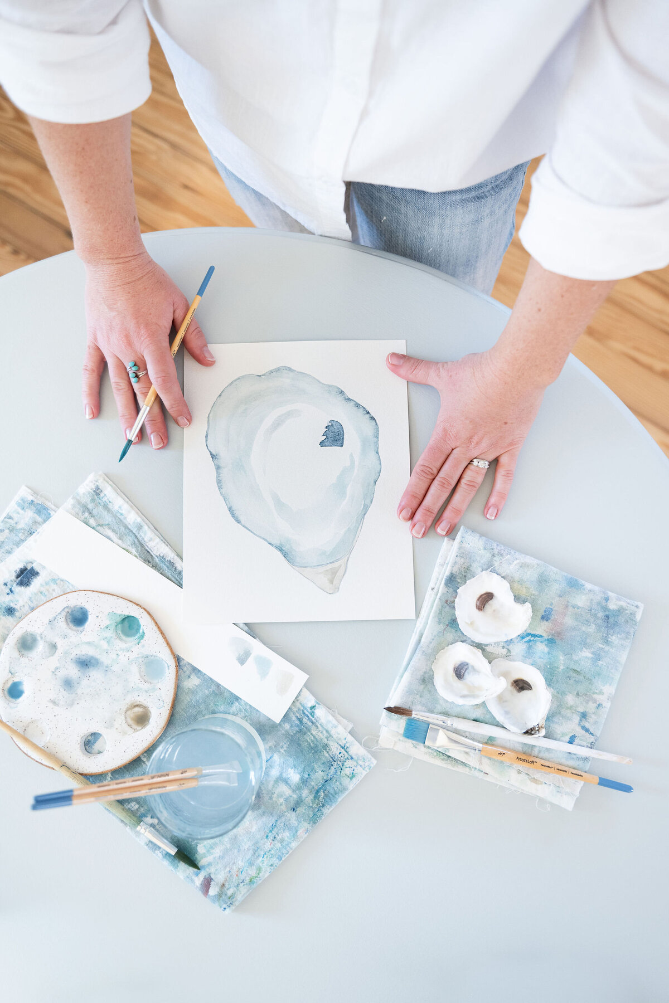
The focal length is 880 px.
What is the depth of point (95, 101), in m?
0.66
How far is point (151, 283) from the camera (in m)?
0.79
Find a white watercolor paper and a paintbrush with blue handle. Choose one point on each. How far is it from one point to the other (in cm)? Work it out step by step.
White watercolor paper: at (168, 612), depth: about 75.8 cm
Paintbrush with blue handle: at (173, 351), depth: about 80.1 cm
Offset in the image plane: about 23.2 cm
Depth offset = 80.1 - 75.8 = 4.3 cm
Total distance = sqrt(offset in the image plane^2 + depth offset^2) = sqrt(23.2^2 + 4.3^2) = 23.6 cm
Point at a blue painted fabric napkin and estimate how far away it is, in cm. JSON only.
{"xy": [549, 643], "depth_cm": 75.4}
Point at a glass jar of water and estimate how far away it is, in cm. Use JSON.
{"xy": [213, 787], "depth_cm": 71.5}
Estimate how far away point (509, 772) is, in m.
0.73
